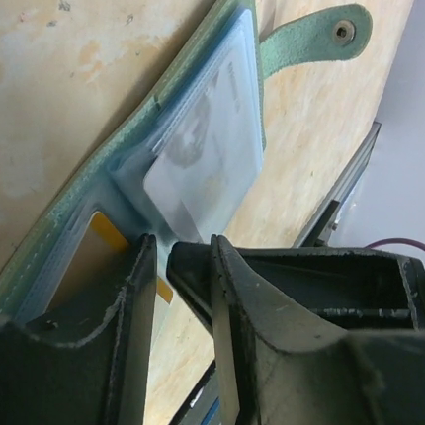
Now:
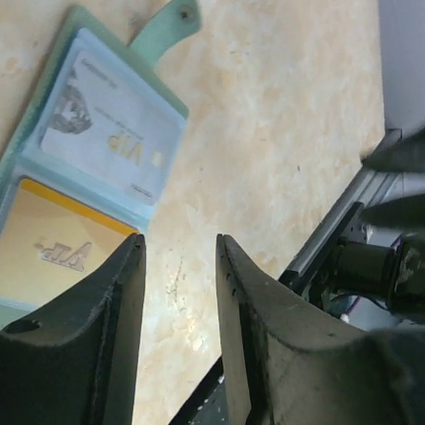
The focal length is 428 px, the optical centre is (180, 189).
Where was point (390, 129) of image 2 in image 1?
[375, 123]
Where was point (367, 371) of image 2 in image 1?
on the gripper
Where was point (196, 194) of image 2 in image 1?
[233, 219]
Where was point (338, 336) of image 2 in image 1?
on the gripper
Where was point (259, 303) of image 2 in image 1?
on the gripper
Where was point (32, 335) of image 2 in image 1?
on the gripper
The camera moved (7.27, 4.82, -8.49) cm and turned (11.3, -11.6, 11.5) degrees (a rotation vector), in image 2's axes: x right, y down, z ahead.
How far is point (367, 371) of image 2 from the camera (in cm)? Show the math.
In image 1: it moves with the camera, so can't triangulate
Depth by eye ≈ 3.8 cm
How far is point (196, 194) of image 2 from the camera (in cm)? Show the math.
In image 1: (233, 219)
Lens distortion: small
With the camera's turn undone = (233, 219) rotated by (-11.3, 11.6, -11.5) degrees = (342, 288)
Parallax in x = 342 − 196 = 146 px
Pixels from centre = 342 − 180 = 162 px
Depth = (focal length × move right − pixels from centre × move ahead) / parallax = (428 × 7.27 − 162 × (-8.49)) / 146 = (3111.56 − (-1375.38)) / 146 = 4486.94 / 146 = 30.7 cm
